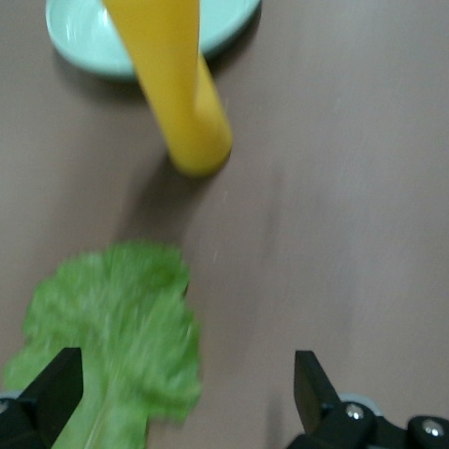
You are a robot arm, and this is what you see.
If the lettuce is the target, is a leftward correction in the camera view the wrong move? no
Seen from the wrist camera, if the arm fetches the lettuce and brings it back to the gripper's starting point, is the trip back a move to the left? no
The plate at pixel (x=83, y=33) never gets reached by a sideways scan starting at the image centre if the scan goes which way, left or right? right
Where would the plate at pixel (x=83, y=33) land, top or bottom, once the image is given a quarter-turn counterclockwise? bottom
